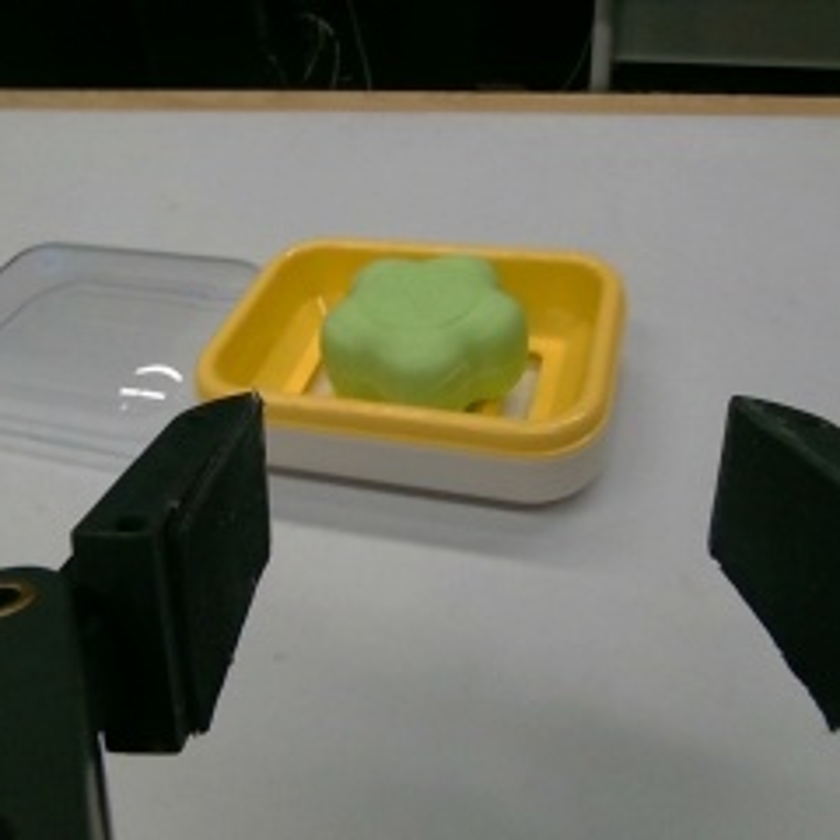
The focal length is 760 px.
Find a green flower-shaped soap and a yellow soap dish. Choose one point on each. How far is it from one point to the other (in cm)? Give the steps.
Green flower-shaped soap: at (425, 341), depth ≈ 22.3 cm
Yellow soap dish: at (512, 449), depth ≈ 20.9 cm
Offset in the image plane ≈ 3.9 cm
Depth offset = 22.3 - 20.9 = 1.4 cm
Total distance = √(offset in the image plane² + depth offset²) = √(3.9² + 1.4²) = 4.1 cm
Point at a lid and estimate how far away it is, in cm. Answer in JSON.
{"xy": [54, 362], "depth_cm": 31.1}
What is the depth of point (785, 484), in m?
0.082
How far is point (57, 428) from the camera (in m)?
0.281
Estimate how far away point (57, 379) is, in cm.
30.2
